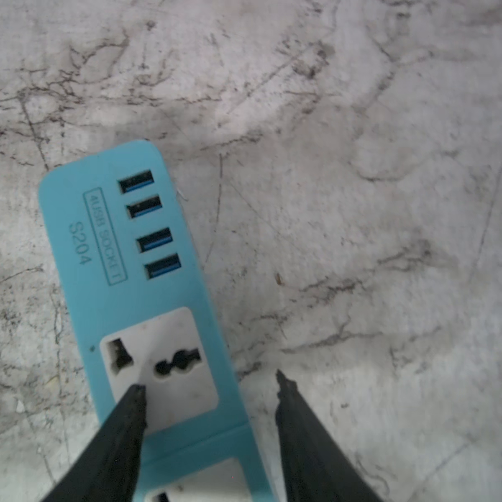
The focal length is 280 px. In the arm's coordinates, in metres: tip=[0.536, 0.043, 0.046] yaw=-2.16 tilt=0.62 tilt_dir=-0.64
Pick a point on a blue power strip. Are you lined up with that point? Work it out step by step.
Blue power strip: pixel (122, 246)
Going straight down, the gripper lands at: (229, 406)
Gap right in the image ≈ -0.037 m
Gap up in the image ≈ 0.048 m
Image right, in the arm's axes = (cos(yaw), sin(yaw)) = (cos(-2.16), sin(-2.16)) = (-0.556, -0.831)
Image up, in the arm's axes = (-sin(yaw), cos(yaw)) = (0.831, -0.556)
Move = gap right × image right + gap up × image up = -0.037 × (-0.556, -0.831) + 0.048 × (0.831, -0.556) = (0.060, 0.004) m
Target = tip + move = (0.536, 0.043) + (0.060, 0.004) = (0.596, 0.047) m
Length of the move = √(0.060² + 0.004²) = 0.060 m
Lined up (within 0.02 m)? 0.060 ≥ 0.02, so no
